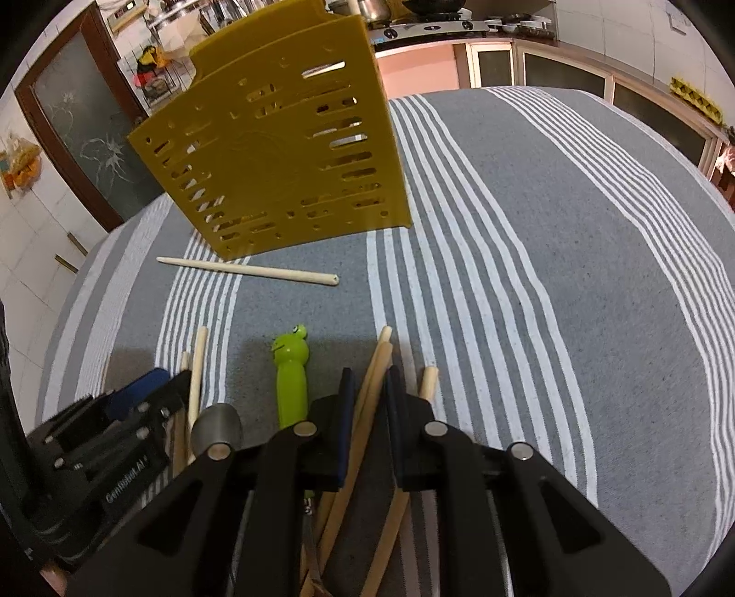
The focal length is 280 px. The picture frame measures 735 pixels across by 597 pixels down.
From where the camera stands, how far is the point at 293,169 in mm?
139

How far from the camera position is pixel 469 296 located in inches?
5.21

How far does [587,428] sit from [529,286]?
75mm

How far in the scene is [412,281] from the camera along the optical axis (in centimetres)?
14.6

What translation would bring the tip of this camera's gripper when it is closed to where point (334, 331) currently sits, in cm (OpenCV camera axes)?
(-1.8, -2.1, 1.3)

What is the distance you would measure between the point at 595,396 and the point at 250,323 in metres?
0.186

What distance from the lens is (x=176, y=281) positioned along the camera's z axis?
0.209 metres

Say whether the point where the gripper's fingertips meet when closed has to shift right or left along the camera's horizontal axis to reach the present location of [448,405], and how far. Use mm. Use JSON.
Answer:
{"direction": "right", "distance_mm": 32}

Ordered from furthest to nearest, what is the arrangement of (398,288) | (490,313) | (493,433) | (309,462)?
(398,288)
(490,313)
(493,433)
(309,462)

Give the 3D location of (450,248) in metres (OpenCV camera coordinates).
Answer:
(0.046, -0.029, 0.151)

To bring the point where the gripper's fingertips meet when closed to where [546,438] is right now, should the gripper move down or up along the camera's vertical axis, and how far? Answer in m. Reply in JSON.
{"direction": "down", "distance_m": 0.020}

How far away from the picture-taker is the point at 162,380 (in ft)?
0.494

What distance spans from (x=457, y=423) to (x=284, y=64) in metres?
0.173

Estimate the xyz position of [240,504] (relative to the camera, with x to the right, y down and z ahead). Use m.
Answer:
(-0.035, 0.055, 0.056)

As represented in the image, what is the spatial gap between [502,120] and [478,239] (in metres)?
0.177

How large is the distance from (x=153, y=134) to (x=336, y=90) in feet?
0.361

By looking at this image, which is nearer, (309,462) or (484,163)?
(309,462)

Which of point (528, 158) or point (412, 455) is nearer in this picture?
point (412, 455)

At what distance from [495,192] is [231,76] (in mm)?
171

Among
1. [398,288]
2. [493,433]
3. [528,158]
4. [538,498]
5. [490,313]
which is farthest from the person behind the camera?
[528,158]

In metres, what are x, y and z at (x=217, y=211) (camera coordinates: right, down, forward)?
(-0.099, -0.059, 0.162)

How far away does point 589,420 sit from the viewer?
0.085 m

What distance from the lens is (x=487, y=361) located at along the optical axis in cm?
11.4

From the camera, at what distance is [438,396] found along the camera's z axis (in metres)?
0.112

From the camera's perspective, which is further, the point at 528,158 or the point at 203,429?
the point at 528,158

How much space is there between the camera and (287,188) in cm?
15.0

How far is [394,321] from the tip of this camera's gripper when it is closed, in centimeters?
3.0
